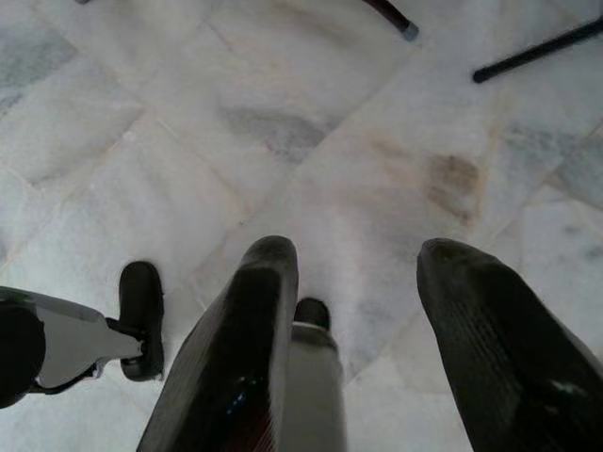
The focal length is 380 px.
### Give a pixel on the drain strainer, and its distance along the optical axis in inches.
No drain strainer in view.

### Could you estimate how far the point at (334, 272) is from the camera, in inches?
25.5

